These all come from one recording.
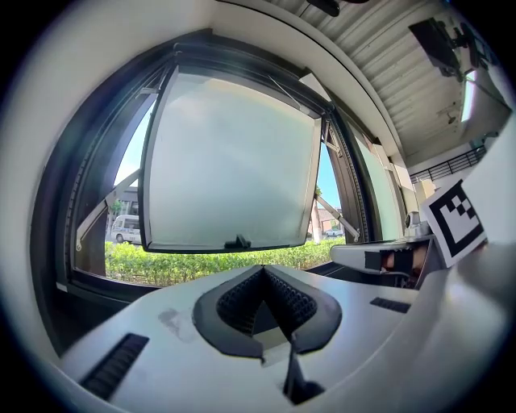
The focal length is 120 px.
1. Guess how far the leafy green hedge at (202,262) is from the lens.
98 cm
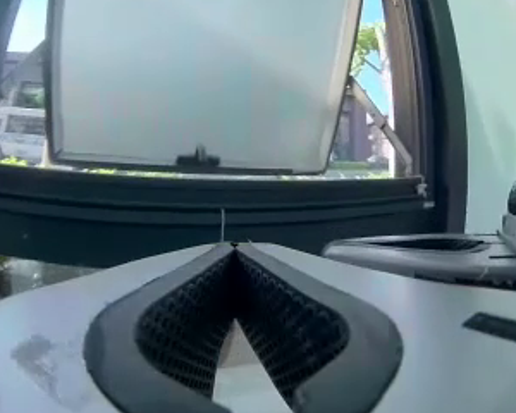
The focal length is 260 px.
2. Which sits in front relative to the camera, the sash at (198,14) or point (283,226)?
point (283,226)
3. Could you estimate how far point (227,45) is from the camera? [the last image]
55 cm
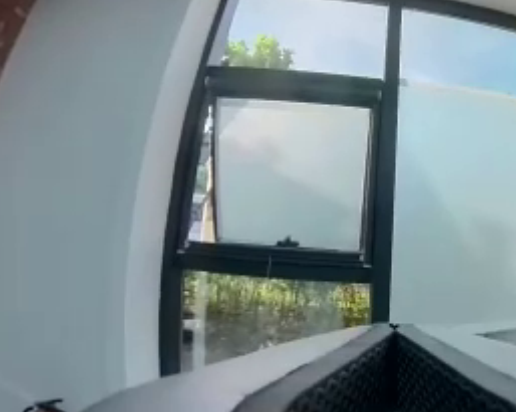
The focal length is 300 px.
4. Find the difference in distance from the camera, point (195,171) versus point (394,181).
29 cm
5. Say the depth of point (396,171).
127 cm
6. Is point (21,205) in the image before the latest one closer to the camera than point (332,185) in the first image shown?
yes
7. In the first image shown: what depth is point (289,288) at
7 cm
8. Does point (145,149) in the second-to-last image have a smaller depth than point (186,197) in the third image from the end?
no
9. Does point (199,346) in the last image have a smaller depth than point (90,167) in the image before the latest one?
no
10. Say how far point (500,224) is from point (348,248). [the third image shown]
81 cm
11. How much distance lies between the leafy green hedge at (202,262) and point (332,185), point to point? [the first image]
116 cm
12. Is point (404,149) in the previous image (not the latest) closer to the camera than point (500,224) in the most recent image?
yes
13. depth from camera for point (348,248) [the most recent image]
160 cm
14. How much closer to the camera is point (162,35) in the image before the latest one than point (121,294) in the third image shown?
66 cm
